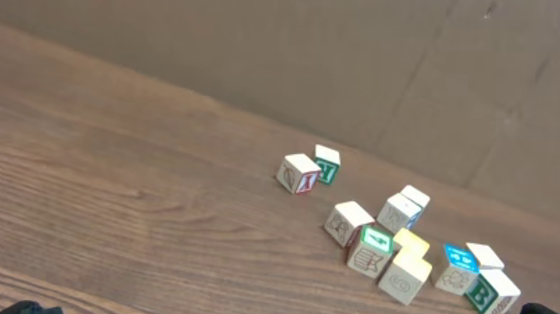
Please tell me the depth of the cardboard wall at pixel [239, 14] as seen from the camera.
23.3 inches
Could you check which is nearer to the camera, the surface at [403, 106] or the surface at [174, 288]?
the surface at [174, 288]
Is distance camera to the surface at [513, 271] smaller than 9 inches? (Y/N)
N
